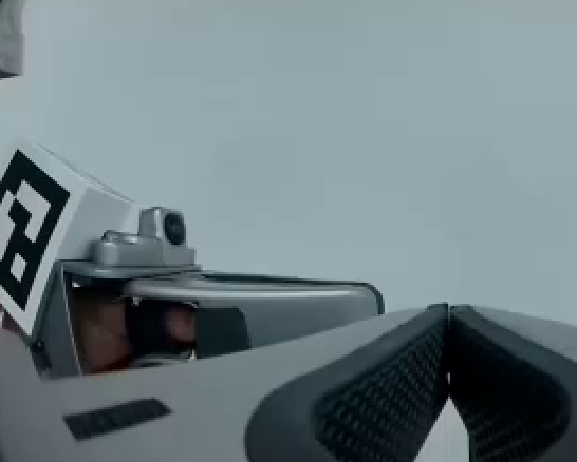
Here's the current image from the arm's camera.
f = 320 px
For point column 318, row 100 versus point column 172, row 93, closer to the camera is point column 318, row 100.
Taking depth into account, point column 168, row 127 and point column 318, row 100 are 465 mm apart.
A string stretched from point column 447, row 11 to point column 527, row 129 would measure 458 mm.
